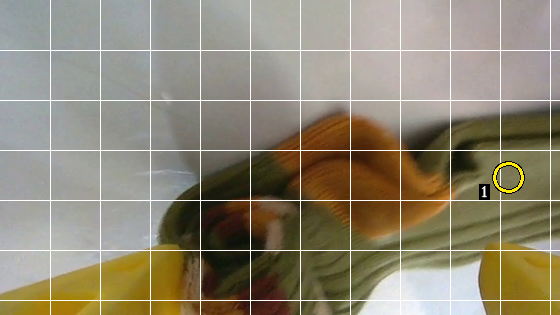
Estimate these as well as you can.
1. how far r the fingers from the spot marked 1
~3.4 inches
